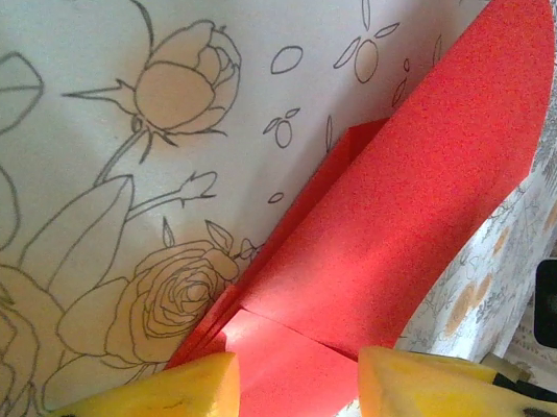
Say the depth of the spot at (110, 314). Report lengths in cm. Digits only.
6.7
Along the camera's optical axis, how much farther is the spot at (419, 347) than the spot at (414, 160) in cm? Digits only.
10.6
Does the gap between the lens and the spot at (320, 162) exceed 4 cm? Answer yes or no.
yes
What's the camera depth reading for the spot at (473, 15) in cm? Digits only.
12.1
